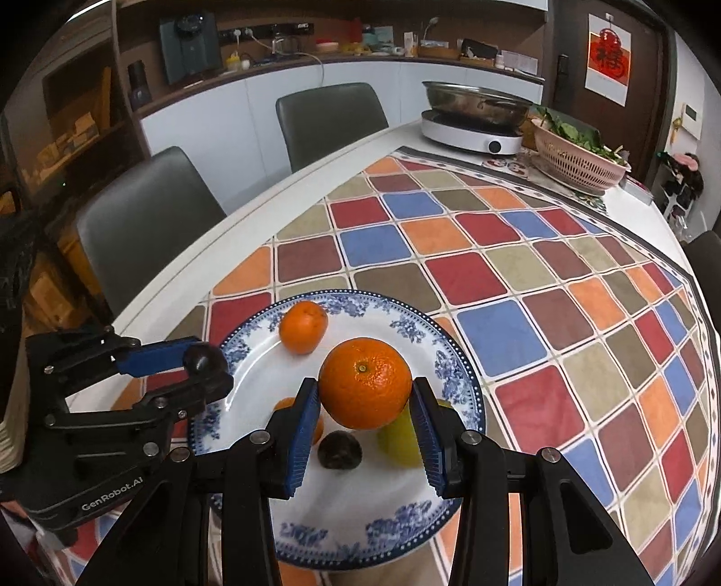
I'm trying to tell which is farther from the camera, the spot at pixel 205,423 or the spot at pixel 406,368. spot at pixel 205,423
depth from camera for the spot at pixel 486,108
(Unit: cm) 39.9
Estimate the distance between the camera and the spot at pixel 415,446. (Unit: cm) 13.7
